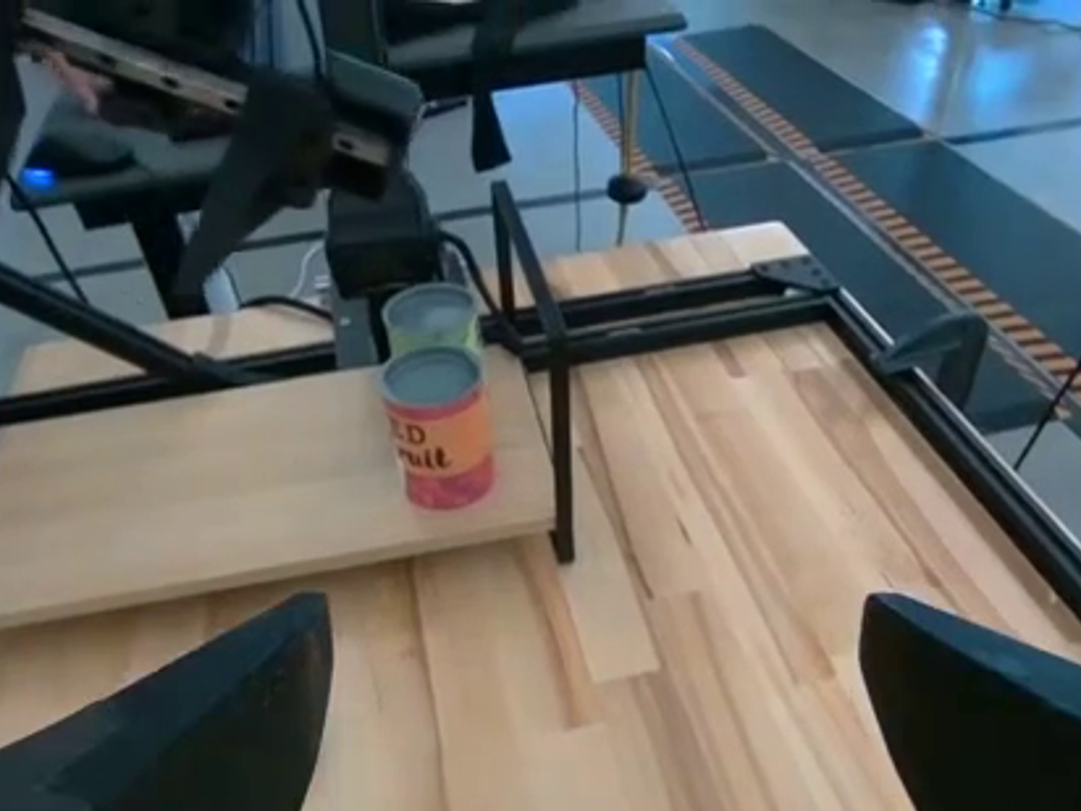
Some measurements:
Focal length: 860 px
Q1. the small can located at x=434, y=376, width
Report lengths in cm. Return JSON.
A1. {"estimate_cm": 5.9}

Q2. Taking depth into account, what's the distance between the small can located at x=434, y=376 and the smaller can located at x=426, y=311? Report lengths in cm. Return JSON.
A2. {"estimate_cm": 7.3}

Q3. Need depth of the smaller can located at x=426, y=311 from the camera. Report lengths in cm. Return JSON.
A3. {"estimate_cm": 57.6}

